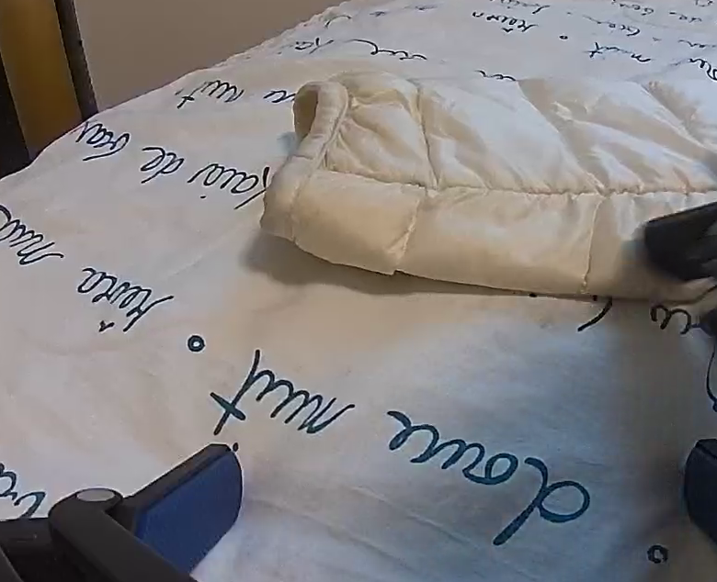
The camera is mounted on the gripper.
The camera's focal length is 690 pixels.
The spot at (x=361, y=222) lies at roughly 18 cm from the camera.
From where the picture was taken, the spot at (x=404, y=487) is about 13 cm away.
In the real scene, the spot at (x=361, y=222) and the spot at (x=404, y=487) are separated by 7 cm, point to point.
